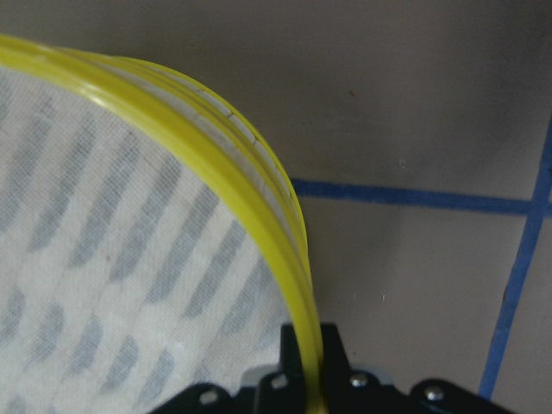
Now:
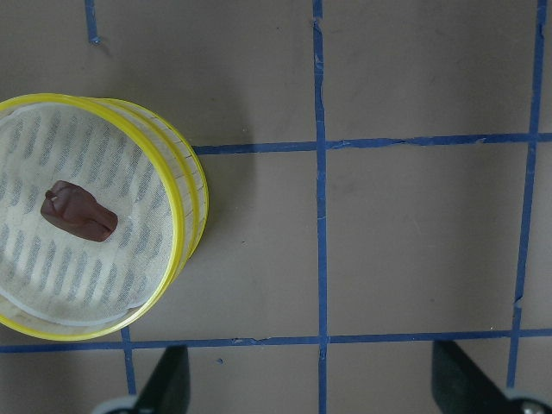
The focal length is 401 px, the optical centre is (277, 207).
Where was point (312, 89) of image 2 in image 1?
out of view
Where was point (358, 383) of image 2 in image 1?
out of view
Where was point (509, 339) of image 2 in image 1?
out of view
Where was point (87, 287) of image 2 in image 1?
out of view
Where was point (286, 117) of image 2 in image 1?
[489, 149]
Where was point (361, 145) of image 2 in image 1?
out of view
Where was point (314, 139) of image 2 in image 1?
[528, 196]
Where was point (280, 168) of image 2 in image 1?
[454, 240]
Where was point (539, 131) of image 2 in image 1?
out of view
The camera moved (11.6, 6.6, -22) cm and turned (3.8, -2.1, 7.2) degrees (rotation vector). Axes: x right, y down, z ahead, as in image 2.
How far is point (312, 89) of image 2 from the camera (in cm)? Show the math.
In image 1: out of view, so can't triangulate
Estimated depth ≈ 44.0 cm
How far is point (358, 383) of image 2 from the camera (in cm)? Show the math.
In image 1: out of view, so can't triangulate
Estimated depth ≈ 50.9 cm
